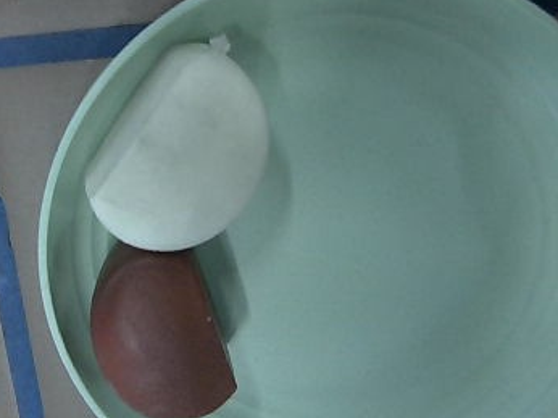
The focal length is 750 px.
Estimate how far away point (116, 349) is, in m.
0.240
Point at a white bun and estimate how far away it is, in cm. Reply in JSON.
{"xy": [178, 158], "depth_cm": 22.0}
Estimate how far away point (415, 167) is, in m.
0.256
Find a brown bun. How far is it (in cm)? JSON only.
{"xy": [160, 336], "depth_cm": 23.7}
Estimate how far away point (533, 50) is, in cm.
22.8
